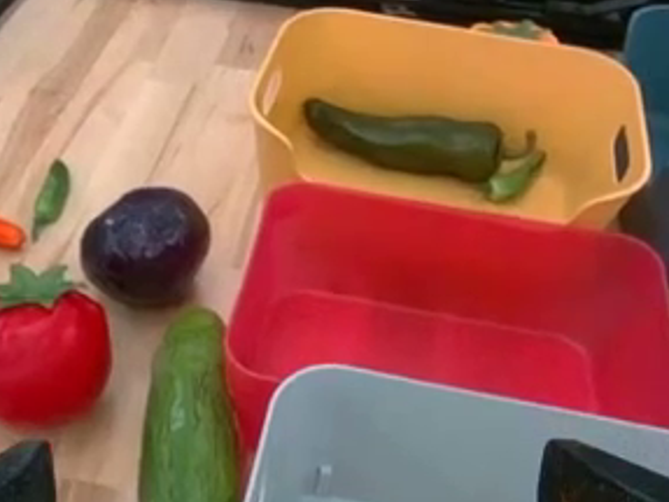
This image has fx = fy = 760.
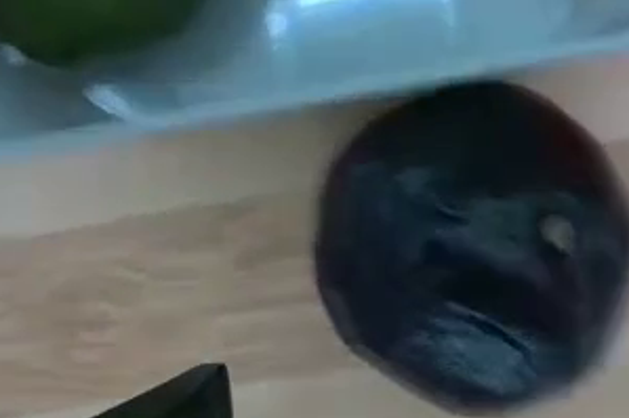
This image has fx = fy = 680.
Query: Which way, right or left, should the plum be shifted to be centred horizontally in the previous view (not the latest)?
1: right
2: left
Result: 1: right
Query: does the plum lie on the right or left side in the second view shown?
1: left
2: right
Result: 2: right
